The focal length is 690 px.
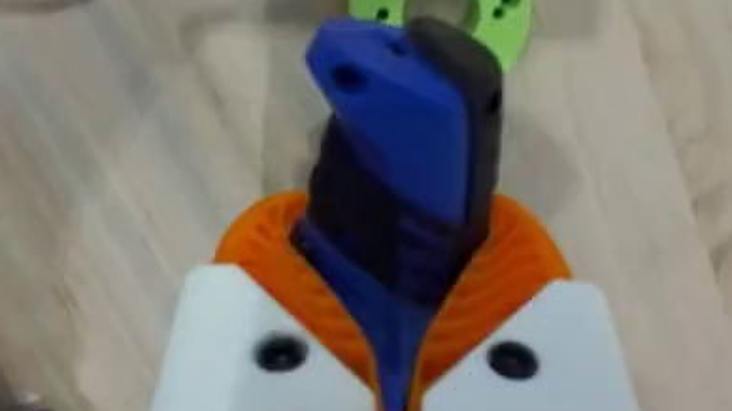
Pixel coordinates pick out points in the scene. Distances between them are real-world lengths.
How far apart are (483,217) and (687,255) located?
284 millimetres

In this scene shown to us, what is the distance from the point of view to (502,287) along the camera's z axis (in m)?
0.145

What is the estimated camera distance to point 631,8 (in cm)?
34.5

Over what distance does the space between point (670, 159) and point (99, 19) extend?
0.307m

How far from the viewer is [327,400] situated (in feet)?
0.379

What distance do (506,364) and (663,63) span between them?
0.928 feet

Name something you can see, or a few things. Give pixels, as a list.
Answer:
- blue handle [395, 132]

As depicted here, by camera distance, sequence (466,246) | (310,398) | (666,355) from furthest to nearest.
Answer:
(666,355) → (466,246) → (310,398)

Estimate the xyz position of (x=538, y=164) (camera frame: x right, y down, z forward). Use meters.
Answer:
(0.093, -0.022, 0.372)

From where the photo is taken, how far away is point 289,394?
4.61 inches

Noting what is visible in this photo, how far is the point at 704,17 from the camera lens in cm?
34.9

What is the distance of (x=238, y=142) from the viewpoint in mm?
358

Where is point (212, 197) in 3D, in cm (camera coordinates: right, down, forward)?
(-8.1, -0.5, 36.7)

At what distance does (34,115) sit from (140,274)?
0.326ft

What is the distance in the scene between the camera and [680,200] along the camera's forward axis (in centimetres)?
38.4

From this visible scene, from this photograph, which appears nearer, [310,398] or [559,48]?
[310,398]

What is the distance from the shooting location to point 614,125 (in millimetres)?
366

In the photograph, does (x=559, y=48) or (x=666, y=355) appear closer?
(x=559, y=48)
